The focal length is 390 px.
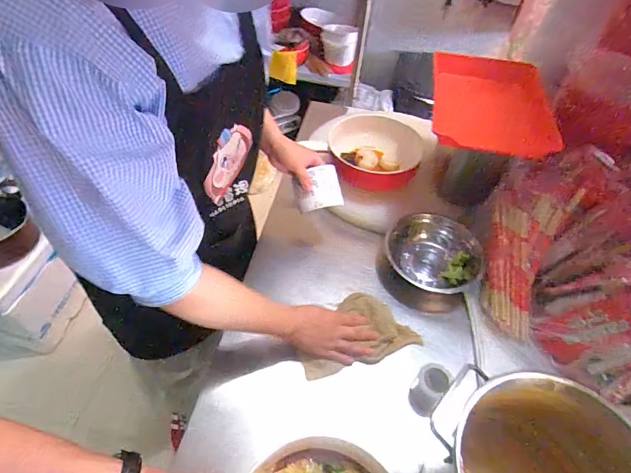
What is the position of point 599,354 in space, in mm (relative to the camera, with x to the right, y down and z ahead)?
(418, 174, 574)

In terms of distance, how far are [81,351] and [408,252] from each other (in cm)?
130.4

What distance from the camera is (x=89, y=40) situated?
319 mm

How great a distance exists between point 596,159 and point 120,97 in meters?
0.718

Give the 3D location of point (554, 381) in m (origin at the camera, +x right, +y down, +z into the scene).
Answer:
(0.270, 0.164, 0.439)

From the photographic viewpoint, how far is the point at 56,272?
4.517 feet

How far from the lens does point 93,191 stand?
35.6 centimetres

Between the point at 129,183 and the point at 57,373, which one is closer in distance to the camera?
the point at 129,183

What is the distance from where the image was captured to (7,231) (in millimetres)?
1317

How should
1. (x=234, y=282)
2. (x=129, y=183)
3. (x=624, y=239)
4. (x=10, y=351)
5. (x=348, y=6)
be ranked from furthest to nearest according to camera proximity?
(x=348, y=6)
(x=10, y=351)
(x=624, y=239)
(x=234, y=282)
(x=129, y=183)

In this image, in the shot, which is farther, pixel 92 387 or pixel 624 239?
pixel 92 387

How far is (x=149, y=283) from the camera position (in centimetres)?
41.7

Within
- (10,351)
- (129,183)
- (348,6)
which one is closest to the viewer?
(129,183)

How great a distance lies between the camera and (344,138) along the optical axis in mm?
992

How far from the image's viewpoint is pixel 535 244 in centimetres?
69.9

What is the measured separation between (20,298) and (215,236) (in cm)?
103.9

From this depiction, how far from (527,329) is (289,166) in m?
0.509

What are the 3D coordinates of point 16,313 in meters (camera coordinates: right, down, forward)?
(-1.048, 0.271, 1.363)

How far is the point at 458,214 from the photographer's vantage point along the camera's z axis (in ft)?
2.547

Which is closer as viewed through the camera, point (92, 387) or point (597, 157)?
point (597, 157)

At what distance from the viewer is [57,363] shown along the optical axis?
143.3 cm

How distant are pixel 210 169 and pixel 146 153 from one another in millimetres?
171

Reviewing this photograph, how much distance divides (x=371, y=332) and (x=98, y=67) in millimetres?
532
